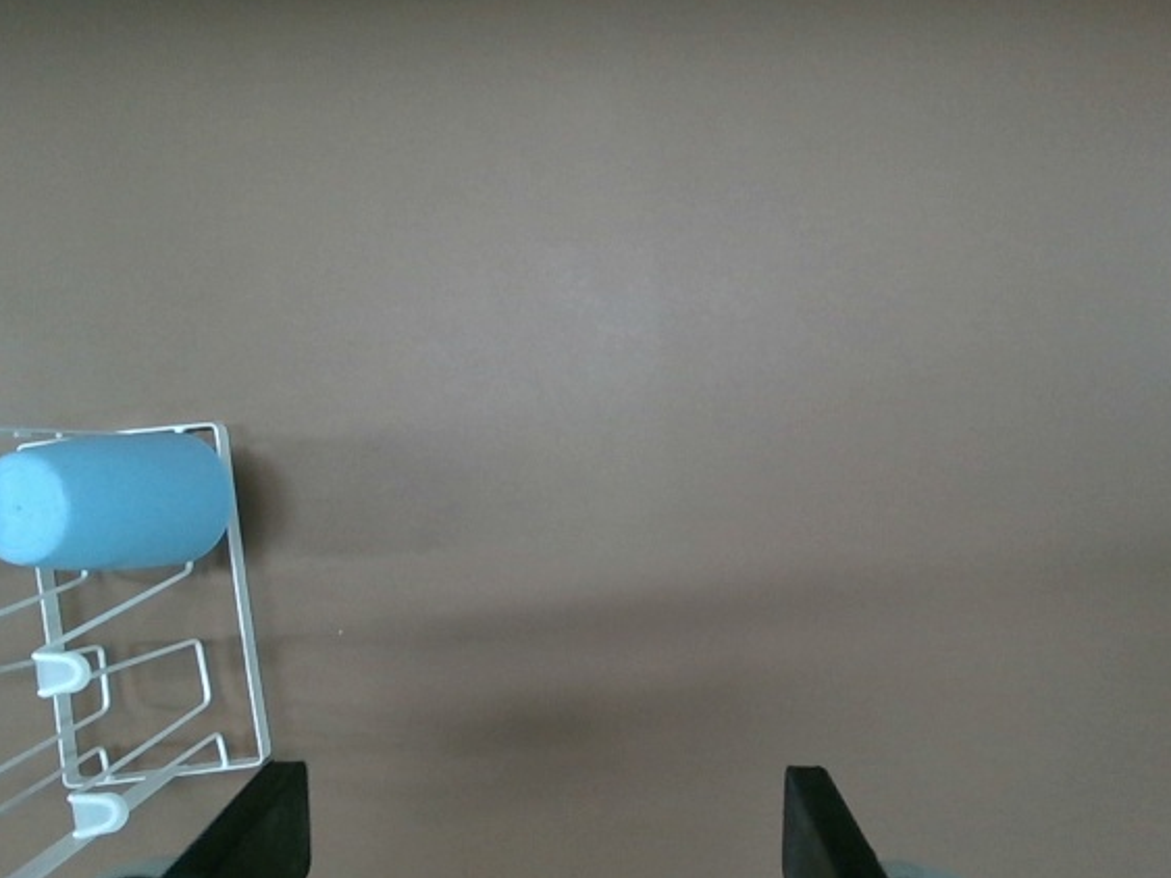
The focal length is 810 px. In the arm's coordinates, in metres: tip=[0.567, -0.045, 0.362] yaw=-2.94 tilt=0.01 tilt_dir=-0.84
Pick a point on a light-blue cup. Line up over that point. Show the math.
Light-blue cup: at (100, 502)
Where the gripper would land: (590, 528)
Error right in the image ≈ -0.241 m
Error up in the image ≈ 0.036 m
Image right, in the arm's axes = (cos(yaw), sin(yaw)) = (cos(-2.94), sin(-2.94)) = (-0.980, -0.200)
Image up, in the arm's axes = (-sin(yaw), cos(yaw)) = (0.200, -0.980)
Move = error right × image right + error up × image up = -0.241 × (-0.980, -0.200) + 0.036 × (0.200, -0.980) = (0.243, 0.013) m
New position = tip + move = (0.567, -0.045) + (0.243, 0.013) = (0.810, -0.032) m
Length of the move = √(0.243² + 0.013²) = 0.243 m
Lined up before the move (within 0.02 m)? 0.243 ≥ 0.02, so no
